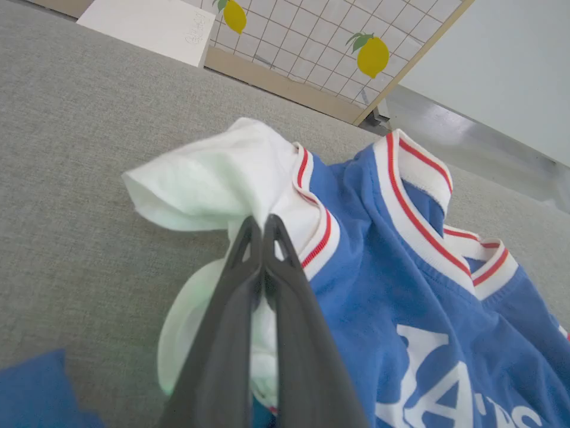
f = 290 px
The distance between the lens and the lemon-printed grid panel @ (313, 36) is 66.5 centimeters.
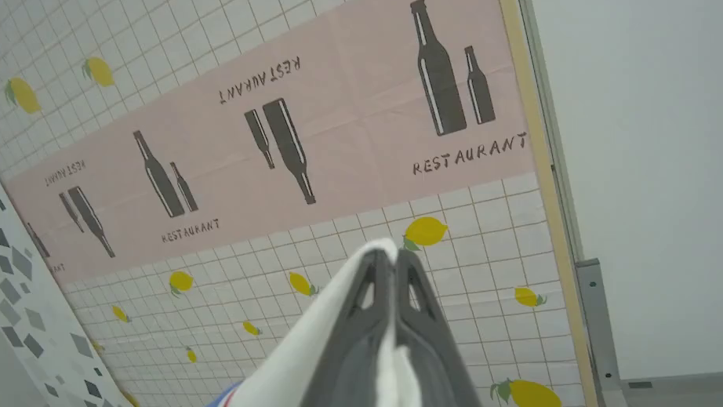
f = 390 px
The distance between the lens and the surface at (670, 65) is 60.5 centimeters.
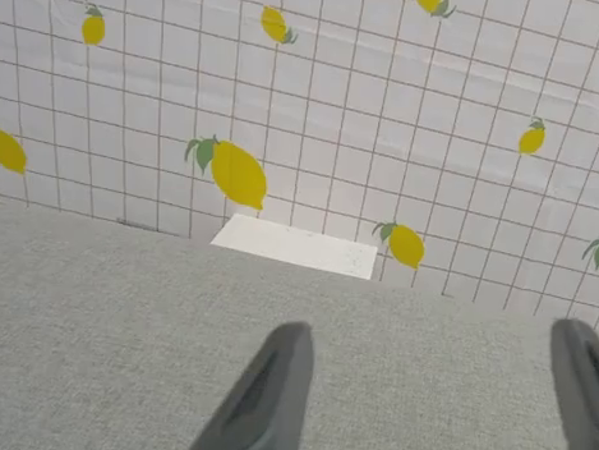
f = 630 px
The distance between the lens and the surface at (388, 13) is 80.3 centimeters.
